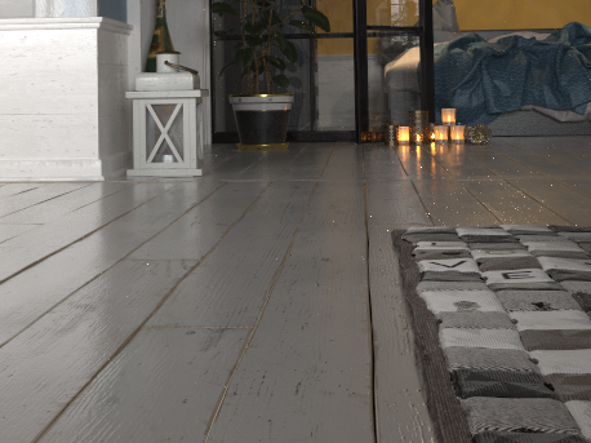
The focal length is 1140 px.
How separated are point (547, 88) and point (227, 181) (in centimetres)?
364

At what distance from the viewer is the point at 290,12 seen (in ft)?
22.3

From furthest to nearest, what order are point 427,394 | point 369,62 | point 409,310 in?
point 369,62 > point 409,310 > point 427,394

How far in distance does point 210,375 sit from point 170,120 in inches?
120

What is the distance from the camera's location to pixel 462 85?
7.16 meters

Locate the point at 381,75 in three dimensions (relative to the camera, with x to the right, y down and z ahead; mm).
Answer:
(489, -825, 6489)

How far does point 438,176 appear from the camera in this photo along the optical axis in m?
4.16

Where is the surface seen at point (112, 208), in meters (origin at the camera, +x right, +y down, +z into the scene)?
(-0.50, -0.03, 3.16)

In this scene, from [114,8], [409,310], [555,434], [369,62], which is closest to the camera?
[555,434]

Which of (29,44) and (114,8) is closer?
(29,44)

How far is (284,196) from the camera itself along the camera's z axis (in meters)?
3.47

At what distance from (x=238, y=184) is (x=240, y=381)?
8.71ft

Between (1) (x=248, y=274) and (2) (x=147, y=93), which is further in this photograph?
(2) (x=147, y=93)

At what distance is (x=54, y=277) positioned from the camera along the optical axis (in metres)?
2.04

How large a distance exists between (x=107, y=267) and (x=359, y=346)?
79 cm

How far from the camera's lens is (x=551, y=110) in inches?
282

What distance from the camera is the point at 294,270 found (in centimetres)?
208

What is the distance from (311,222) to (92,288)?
3.12ft

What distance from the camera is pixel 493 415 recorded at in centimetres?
111

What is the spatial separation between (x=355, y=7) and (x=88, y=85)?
2.56 metres

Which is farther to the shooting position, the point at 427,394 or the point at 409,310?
the point at 409,310

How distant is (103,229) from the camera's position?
273 centimetres

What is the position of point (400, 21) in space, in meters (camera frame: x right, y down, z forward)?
(0.61, -1.15, 6.57)
